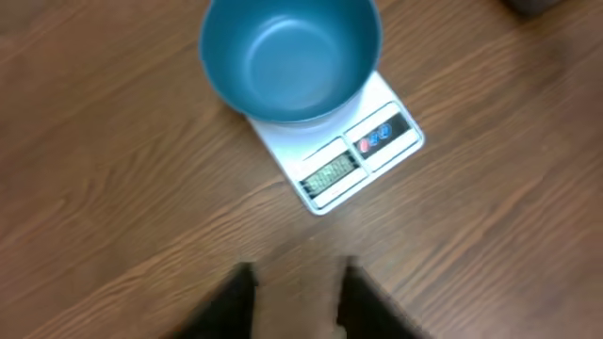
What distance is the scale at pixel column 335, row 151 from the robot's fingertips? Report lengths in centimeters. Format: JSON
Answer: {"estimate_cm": 25.8}
